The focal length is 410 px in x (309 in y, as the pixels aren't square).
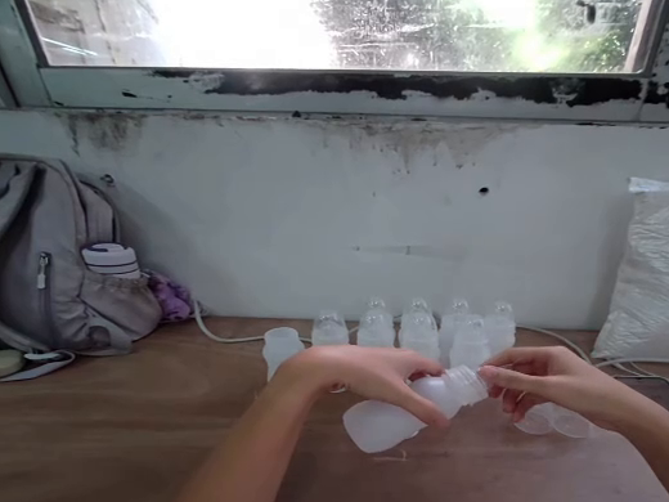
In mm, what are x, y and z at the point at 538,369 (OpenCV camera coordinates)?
(167, 127, 298)

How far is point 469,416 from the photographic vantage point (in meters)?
0.416

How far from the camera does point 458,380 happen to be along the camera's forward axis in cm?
29.4

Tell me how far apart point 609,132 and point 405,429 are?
22.36 inches

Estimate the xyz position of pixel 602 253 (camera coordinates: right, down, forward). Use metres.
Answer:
(0.427, 0.000, 0.596)

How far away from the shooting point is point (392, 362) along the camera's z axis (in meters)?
0.287

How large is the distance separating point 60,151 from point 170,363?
1.448 ft

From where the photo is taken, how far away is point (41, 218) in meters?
0.666

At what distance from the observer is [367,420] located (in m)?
0.293

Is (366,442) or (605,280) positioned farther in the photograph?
(605,280)

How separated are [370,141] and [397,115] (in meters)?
0.066

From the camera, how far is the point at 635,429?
219 mm

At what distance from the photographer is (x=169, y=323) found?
75.6cm

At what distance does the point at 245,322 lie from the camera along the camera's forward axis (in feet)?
2.433

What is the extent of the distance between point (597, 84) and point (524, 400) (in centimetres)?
57.3

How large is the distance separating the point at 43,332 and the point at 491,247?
0.686m

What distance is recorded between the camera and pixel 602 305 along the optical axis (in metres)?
0.622

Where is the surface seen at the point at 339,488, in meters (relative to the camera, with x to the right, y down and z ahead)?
(0.002, 0.276, 0.323)

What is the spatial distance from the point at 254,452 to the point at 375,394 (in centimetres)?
8.6
